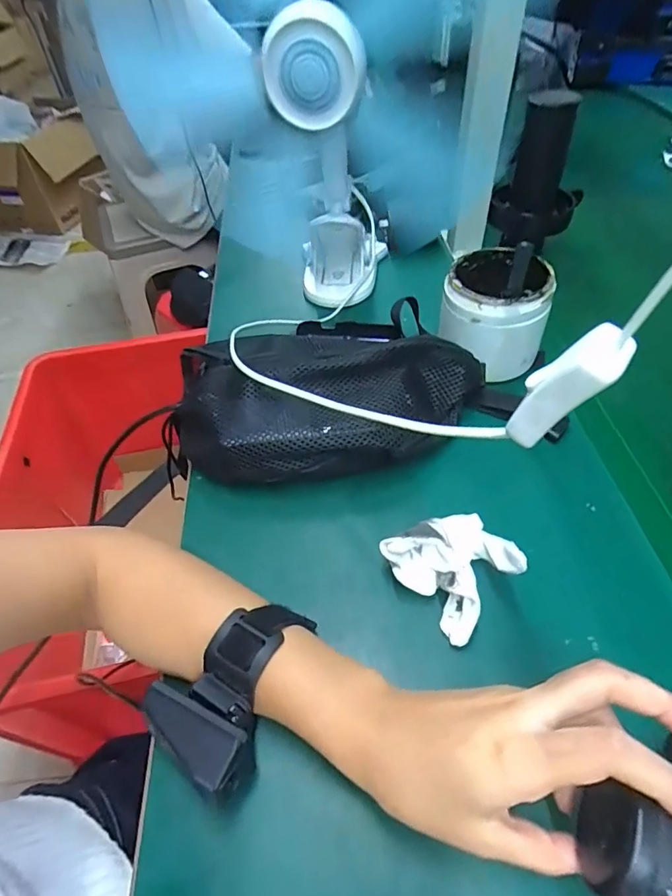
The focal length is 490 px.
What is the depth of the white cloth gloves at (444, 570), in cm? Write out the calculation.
Endpoints: (383, 539), (469, 642)
Real size ≈ 9.1 cm
Size in the image = √((469 - 383)² + (642 - 539)²) = 134 px
Distance from the camera = focal length · real size / size in the image = 490 · 9.1 / 134 = 33.3 cm
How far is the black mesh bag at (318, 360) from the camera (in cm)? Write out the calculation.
Endpoints: (176, 435), (481, 365)
Real size ≈ 26.5 cm
Size in the image = √((481 - 176)² + (435 - 365)²) = 313 px
Distance from the camera = focal length · real size / size in the image = 490 · 26.5 / 313 = 41.5 cm
